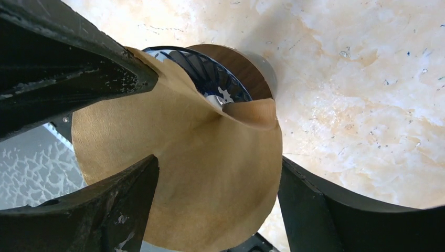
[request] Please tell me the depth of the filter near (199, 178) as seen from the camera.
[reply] Somewhere near 4.9 inches.
